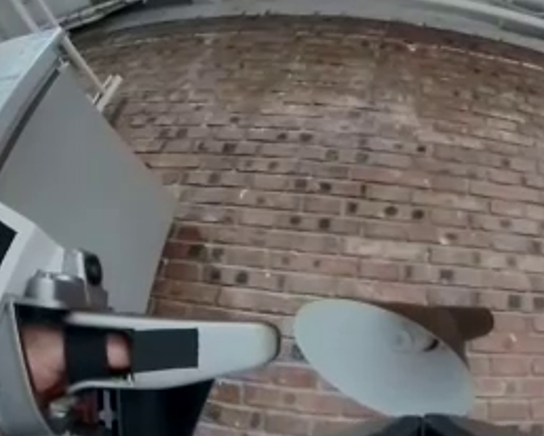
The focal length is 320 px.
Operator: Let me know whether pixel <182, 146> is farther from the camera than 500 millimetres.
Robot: yes
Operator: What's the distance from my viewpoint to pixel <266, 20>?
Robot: 1460 millimetres
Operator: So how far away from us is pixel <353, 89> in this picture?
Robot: 1111 millimetres
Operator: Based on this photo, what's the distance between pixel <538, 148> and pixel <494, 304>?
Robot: 611 millimetres
